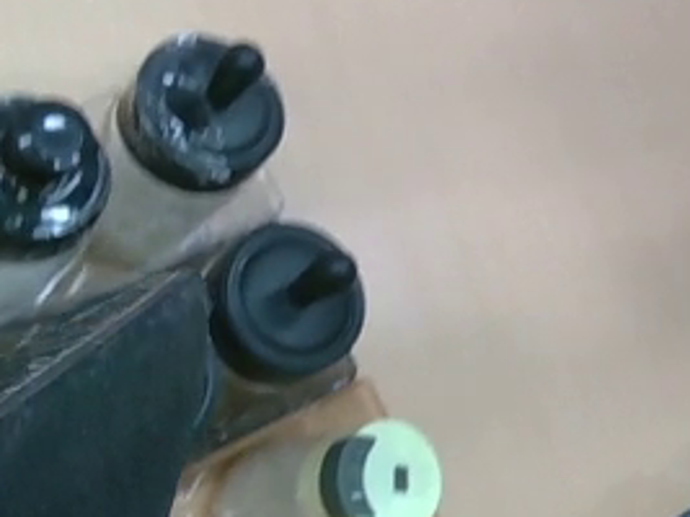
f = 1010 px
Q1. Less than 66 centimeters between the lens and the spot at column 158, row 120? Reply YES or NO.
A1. YES.

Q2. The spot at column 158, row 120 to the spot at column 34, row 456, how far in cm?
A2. Best guess: 30.4 centimeters.

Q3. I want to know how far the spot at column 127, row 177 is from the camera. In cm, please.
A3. That's 41.9 centimeters.

